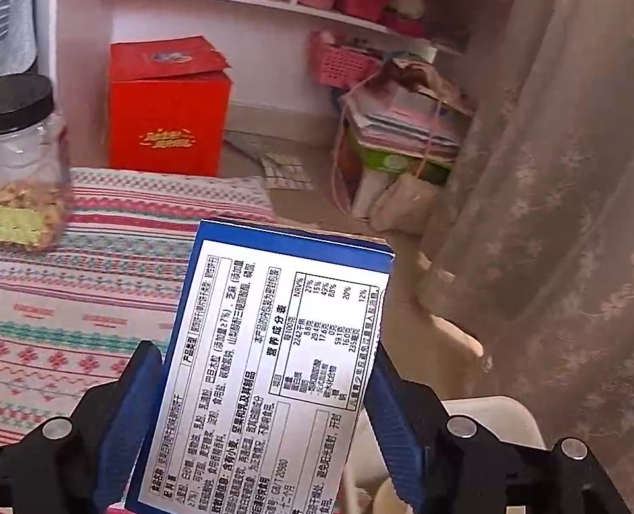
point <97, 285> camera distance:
13.2in
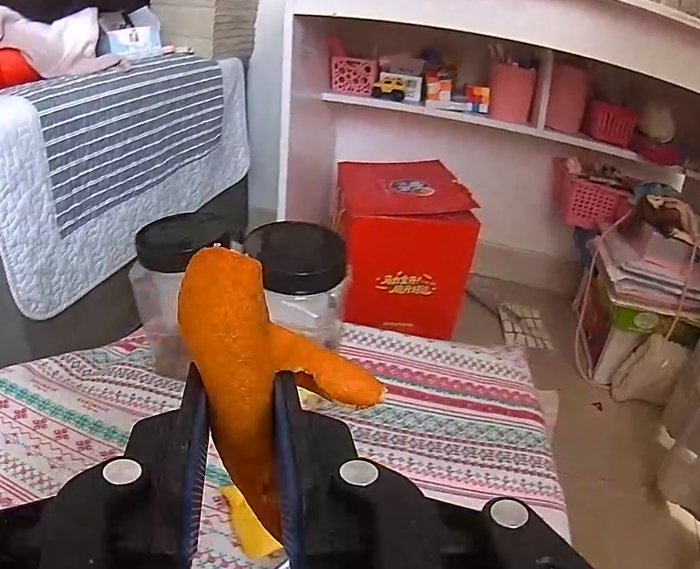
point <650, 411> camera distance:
35.0in
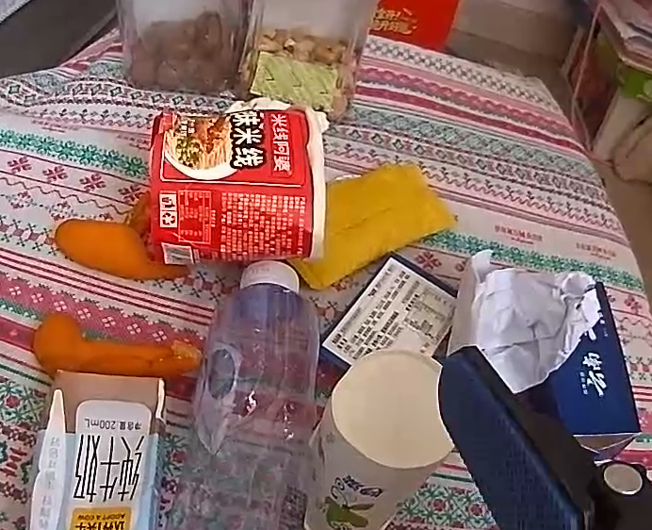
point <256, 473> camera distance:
9.0in
